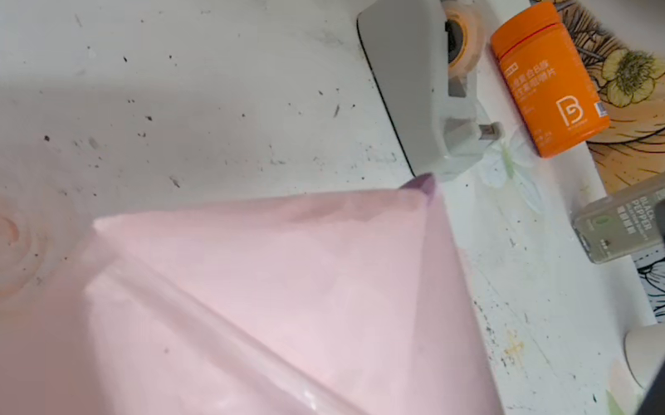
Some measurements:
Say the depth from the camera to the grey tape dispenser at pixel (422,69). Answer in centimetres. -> About 38.0 cm.
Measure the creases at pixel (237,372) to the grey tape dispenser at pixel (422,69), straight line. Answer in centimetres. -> About 32.1 cm.
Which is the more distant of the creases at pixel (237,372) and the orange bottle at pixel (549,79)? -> The orange bottle.
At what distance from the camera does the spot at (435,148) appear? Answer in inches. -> About 14.9 in.
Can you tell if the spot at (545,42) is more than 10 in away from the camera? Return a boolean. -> True
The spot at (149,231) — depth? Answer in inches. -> About 3.3 in.
